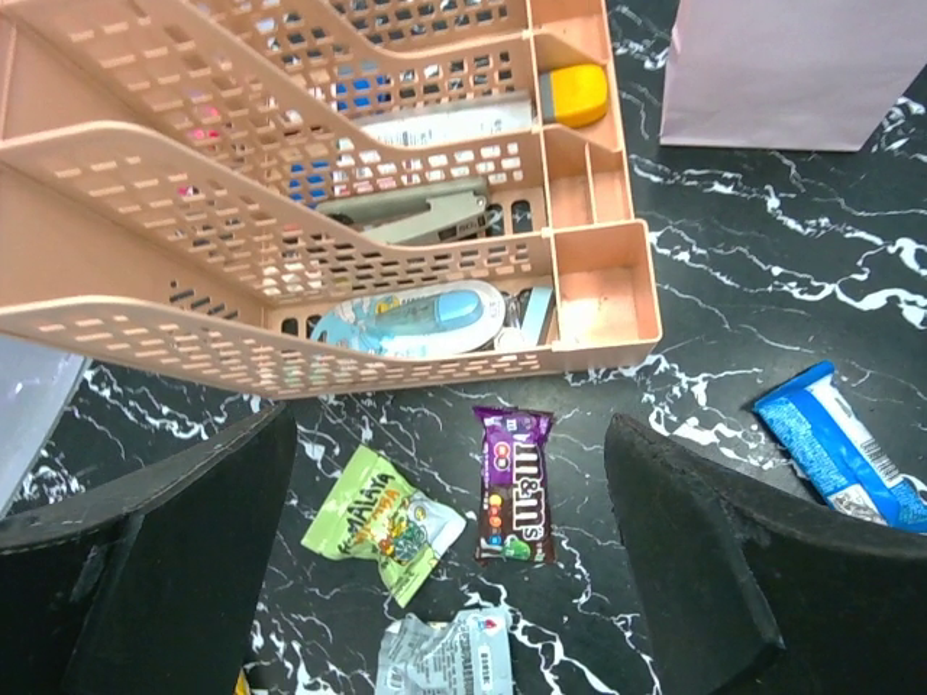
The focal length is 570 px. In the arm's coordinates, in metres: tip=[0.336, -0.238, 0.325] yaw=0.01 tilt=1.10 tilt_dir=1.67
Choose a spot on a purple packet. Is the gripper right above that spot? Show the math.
Purple packet: at (513, 484)
Spot straight below the gripper: (518, 461)
Gap right in the picture ≈ -0.004 m
Gap up in the picture ≈ -0.017 m
Picture right, in the arm's axes = (cos(yaw), sin(yaw)) = (cos(0.01), sin(0.01)) = (1.000, 0.010)
Picture up, in the arm's axes = (-sin(yaw), cos(yaw)) = (-0.010, 1.000)
Move = gap right * picture right + gap up * picture up = -0.004 * (1.000, 0.010) + (-0.017) * (-0.010, 1.000) = (-0.004, -0.017) m
Goal = tip + move = (0.336, -0.238) + (-0.004, -0.017) = (0.332, -0.255) m
Length of the move = sqrt((-0.004)^2 + (-0.017)^2) = 0.017 m
Lined up (within 0.02 m)? 0.017 < 0.02, so yes
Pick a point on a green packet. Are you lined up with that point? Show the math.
Green packet: at (380, 521)
Spot straight below the gripper: (518, 461)
Gap right in the picture ≈ -0.107 m
Gap up in the picture ≈ -0.046 m
Picture right, in the arm's axes = (cos(yaw), sin(yaw)) = (cos(0.01), sin(0.01)) = (1.000, 0.010)
Picture up, in the arm's axes = (-sin(yaw), cos(yaw)) = (-0.010, 1.000)
Move = gap right * picture right + gap up * picture up = -0.107 * (1.000, 0.010) + (-0.046) * (-0.010, 1.000) = (-0.107, -0.047) m
Goal = tip + move = (0.336, -0.238) + (-0.107, -0.047) = (0.229, -0.285) m
Length of the move = sqrt((-0.107)^2 + (-0.047)^2) = 0.117 m
Lined up (within 0.02 m)? 0.117 >= 0.02, so no
